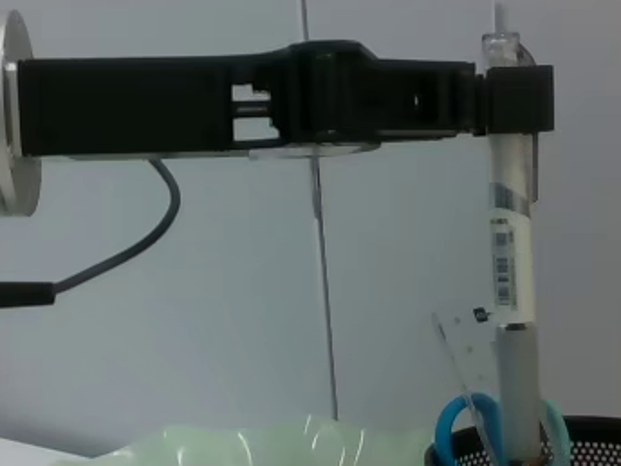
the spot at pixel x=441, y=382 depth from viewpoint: 541 mm.
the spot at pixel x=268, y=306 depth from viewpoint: 626 mm.
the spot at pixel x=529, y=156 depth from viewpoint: 326 mm.
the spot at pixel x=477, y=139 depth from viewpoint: 508 mm.
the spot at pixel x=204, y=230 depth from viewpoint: 658 mm.
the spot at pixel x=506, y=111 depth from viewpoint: 312 mm.
